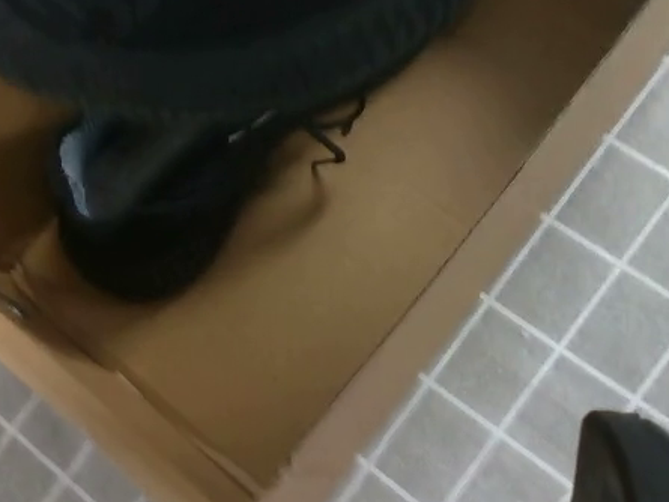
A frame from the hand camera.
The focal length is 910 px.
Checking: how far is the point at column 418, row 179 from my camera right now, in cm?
45.5 centimeters

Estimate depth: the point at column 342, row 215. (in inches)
18.0 inches

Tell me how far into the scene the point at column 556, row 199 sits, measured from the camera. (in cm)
44.3 centimeters

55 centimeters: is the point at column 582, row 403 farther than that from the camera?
Nope

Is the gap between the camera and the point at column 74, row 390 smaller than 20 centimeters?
Nope

